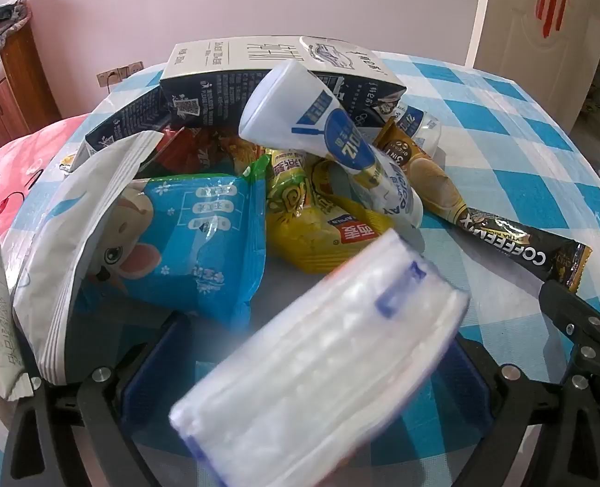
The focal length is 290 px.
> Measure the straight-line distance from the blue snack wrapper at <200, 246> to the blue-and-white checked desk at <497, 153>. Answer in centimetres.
Approximately 23.0 centimetres.
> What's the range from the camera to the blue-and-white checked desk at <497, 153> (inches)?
That's 7.3 inches.
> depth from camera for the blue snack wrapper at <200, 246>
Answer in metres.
Somewhere near 0.100 metres.
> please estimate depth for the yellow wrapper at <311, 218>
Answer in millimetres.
Maybe 107 millimetres.
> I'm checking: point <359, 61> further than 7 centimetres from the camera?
yes
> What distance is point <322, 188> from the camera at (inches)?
About 4.6 inches.
